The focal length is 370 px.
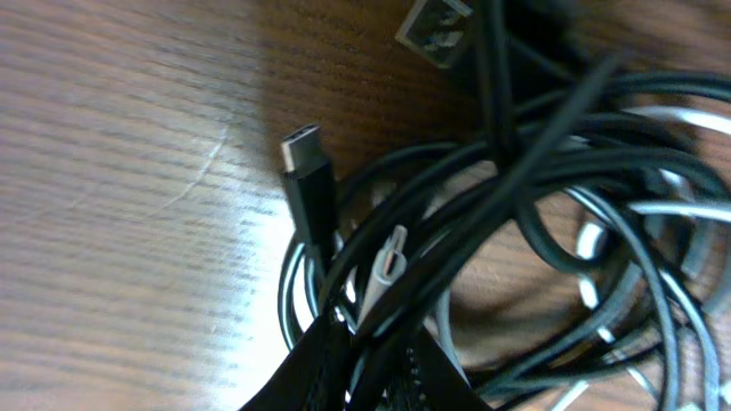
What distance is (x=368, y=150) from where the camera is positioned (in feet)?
0.325

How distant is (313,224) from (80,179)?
0.065 m

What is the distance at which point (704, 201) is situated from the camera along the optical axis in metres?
0.098

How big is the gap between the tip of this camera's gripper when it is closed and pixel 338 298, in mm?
12

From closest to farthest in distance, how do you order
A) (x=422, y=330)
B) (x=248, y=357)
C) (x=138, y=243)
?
(x=422, y=330), (x=138, y=243), (x=248, y=357)

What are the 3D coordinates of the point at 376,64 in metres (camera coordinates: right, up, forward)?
(0.002, 0.034, 0.089)

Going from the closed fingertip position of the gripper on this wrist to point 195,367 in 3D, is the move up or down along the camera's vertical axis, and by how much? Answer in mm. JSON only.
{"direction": "down", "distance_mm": 24}

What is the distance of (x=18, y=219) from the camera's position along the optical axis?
0.103 metres

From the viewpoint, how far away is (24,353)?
0.409ft

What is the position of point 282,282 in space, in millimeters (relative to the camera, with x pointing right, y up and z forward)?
(-26, -23, 112)

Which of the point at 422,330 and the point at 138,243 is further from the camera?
the point at 138,243

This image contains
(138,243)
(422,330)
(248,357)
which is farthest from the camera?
(248,357)

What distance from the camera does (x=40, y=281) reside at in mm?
112

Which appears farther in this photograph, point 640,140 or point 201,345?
point 201,345

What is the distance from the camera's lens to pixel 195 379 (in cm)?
13.5

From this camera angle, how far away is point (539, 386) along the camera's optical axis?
0.130 metres

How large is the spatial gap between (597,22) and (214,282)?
127 mm

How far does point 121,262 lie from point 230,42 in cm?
7.3

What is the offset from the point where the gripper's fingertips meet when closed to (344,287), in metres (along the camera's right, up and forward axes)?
(-0.005, 0.012, 0.005)

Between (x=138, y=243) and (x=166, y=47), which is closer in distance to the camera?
(x=166, y=47)

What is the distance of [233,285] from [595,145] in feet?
0.359

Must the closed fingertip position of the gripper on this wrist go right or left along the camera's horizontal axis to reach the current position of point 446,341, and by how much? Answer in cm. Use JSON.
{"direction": "right", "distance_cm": 2.7}

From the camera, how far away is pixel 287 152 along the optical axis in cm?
8.8

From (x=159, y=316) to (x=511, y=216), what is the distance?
0.370ft

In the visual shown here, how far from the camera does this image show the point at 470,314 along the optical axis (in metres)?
0.128

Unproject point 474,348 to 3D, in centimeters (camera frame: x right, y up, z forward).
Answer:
(3.9, -5.2, 13.5)

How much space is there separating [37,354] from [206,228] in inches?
3.21
